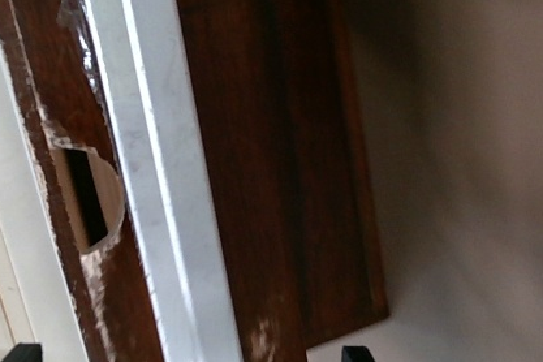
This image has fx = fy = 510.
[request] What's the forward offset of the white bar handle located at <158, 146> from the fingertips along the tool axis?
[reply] 0.013 m
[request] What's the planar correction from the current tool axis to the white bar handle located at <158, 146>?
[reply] 0.010 m left; 0.058 m up
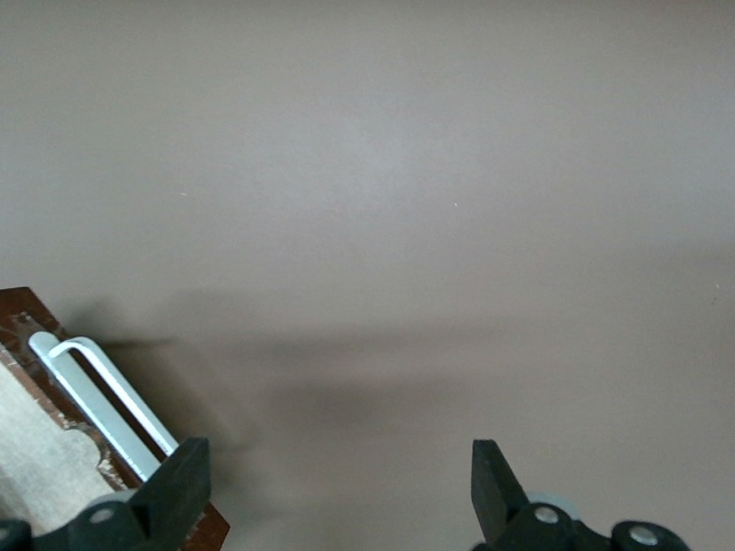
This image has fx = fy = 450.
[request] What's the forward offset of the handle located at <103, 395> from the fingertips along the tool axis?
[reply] 0.246 m
